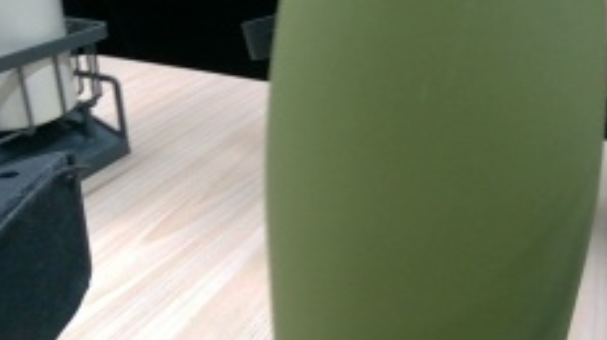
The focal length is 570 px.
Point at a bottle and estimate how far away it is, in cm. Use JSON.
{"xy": [435, 126], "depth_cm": 8.5}
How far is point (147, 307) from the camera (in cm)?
28.8
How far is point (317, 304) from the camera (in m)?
0.104
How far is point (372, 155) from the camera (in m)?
0.089
